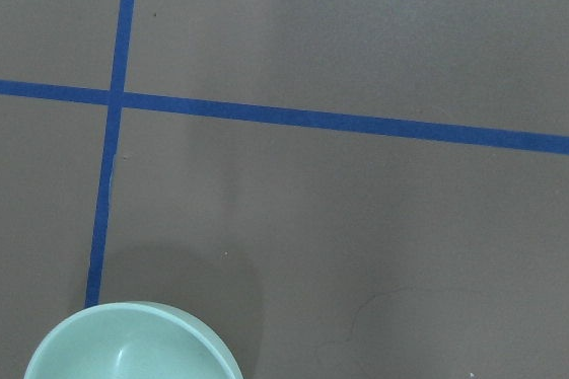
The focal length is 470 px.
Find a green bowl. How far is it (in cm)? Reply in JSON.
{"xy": [124, 369], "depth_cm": 30.3}
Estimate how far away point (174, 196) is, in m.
0.307
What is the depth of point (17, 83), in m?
0.325
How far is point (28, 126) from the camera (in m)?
0.325
